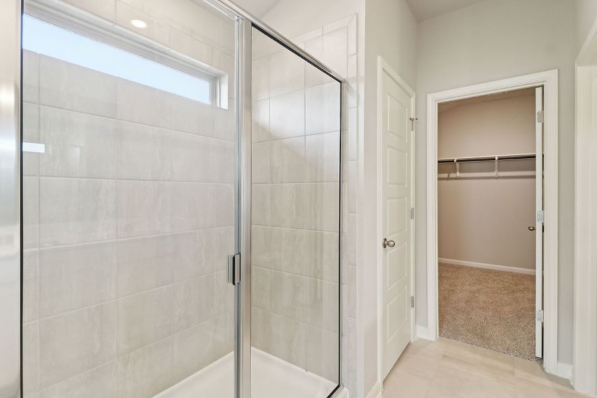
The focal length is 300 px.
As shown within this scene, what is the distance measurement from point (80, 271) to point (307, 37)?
1.78 m

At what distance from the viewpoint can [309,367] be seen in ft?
5.42

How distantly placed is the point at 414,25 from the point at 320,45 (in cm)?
123

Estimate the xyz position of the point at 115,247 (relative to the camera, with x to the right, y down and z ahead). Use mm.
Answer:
(-847, 222, 1365)

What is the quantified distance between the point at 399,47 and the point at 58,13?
2.00 m

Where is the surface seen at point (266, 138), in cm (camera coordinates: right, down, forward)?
(-15, -28, 138)

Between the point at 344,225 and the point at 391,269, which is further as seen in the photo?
the point at 391,269

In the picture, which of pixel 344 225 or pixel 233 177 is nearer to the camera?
pixel 233 177

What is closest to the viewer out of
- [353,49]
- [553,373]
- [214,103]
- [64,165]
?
[64,165]

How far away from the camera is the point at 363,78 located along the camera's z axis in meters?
1.68

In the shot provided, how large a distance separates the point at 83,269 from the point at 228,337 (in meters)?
0.70

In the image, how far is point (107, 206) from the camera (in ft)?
4.37

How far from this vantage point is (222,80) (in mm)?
1341

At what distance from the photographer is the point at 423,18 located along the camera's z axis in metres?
2.53

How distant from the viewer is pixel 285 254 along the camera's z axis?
1.55m

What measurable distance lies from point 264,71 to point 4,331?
1222 millimetres

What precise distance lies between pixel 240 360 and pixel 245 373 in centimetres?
7

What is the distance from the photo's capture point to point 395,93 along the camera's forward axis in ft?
6.96

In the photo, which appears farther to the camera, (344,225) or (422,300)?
(422,300)

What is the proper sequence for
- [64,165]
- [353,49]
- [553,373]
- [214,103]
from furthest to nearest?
[553,373], [353,49], [214,103], [64,165]

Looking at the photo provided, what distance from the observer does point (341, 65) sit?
174 cm

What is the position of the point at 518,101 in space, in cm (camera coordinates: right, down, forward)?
(321, -142, 432)

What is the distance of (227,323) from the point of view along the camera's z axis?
4.39 feet
